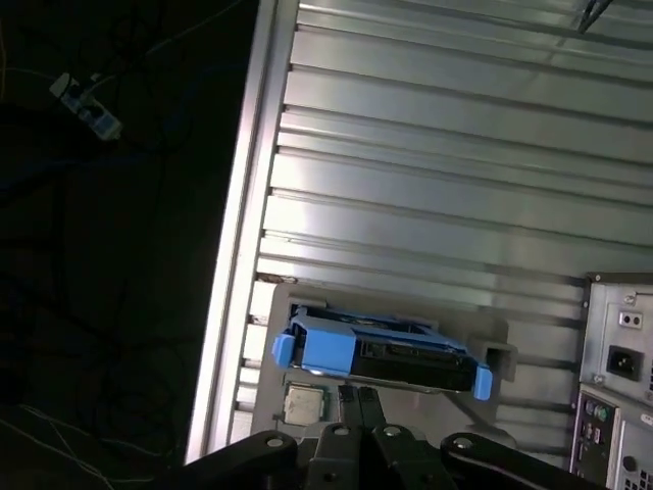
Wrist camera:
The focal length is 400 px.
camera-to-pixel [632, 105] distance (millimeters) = 388
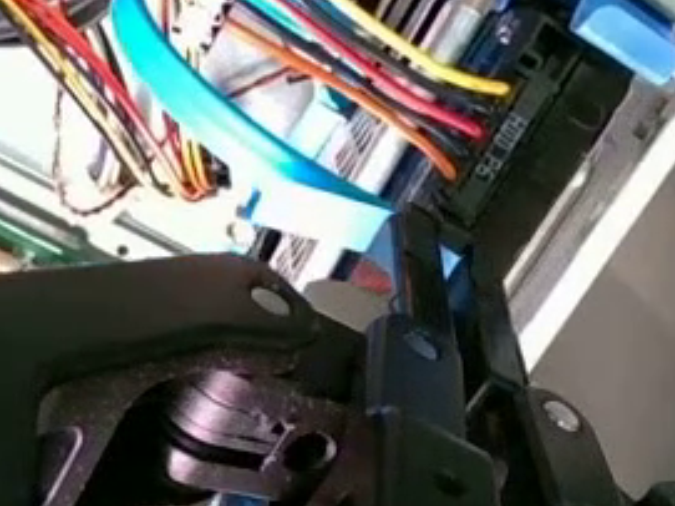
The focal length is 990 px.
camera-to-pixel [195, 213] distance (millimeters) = 318
